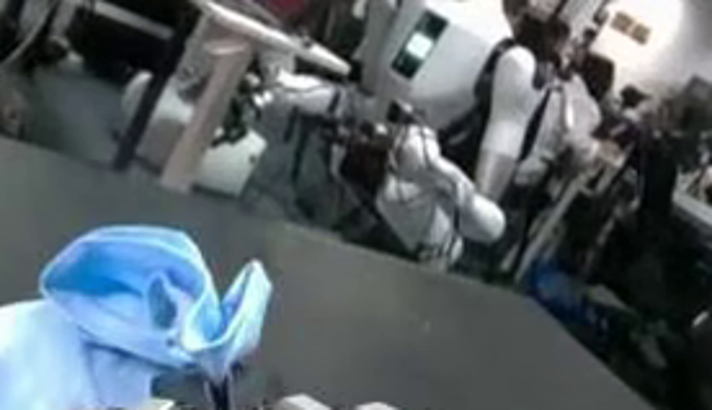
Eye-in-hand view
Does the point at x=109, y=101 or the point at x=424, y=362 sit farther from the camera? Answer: the point at x=109, y=101
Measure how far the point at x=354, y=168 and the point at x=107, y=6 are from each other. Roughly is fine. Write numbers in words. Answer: two hundred nineteen centimetres
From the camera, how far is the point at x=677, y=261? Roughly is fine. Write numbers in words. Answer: three hundred twenty-eight centimetres
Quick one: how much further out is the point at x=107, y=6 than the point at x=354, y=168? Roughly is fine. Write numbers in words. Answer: one hundred sixty-five centimetres
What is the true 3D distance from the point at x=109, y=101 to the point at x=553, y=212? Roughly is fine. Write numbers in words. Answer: one hundred ninety-eight centimetres
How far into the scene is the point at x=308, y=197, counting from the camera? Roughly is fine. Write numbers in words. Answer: three hundred sixty-nine centimetres
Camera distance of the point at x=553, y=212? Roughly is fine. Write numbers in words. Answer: three hundred ninety-one centimetres
